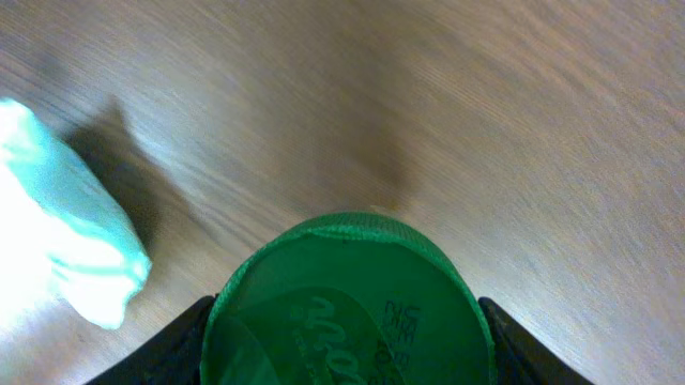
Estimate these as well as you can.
**Question:** Please report the distance between the lens and pixel (x=608, y=322). [m] Round it. Digits only.
**Answer:** 0.17

**Question:** What depth would a depth sensor at the camera report for pixel (x=454, y=121) in m? Round it. Digits only.
**Answer:** 0.18

**Question:** At what distance from the camera does the packet at (x=64, y=246) appear in m? Round it. Digits only.
**Answer:** 0.19

**Question:** Given 0.2 metres, is pixel (x=379, y=237) nearer the camera than that?
**Answer:** yes

**Question:** am i right that pixel (x=467, y=310) is further from camera than pixel (x=612, y=367)
**Answer:** no

**Question:** Find the real distance, not the image one, between pixel (x=624, y=303) and pixel (x=467, y=310). [m] Round it. Digits only.
**Answer:** 0.15

**Question:** Quick one: depth of pixel (x=504, y=59) in m? Round it. Digits only.
**Answer:** 0.17

**Question:** What is the depth value of pixel (x=624, y=303) in m? Round it. Digits only.
**Answer:** 0.17

